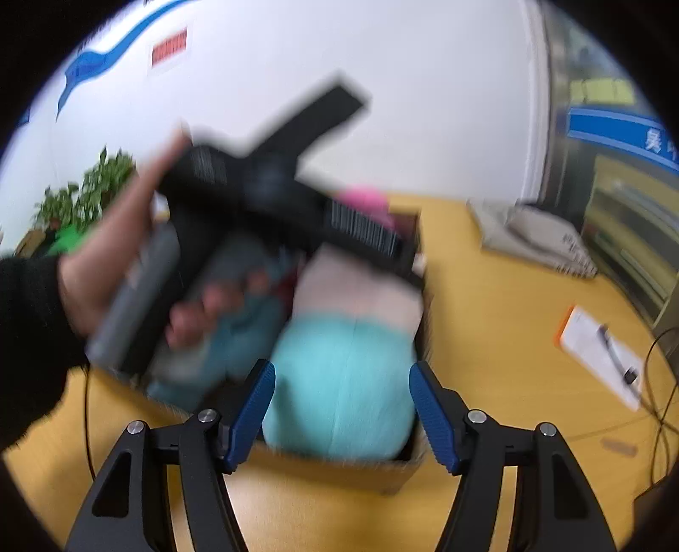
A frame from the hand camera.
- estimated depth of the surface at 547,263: 409 mm
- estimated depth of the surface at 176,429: 69 mm
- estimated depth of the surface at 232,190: 90 mm
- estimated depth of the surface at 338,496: 147 mm
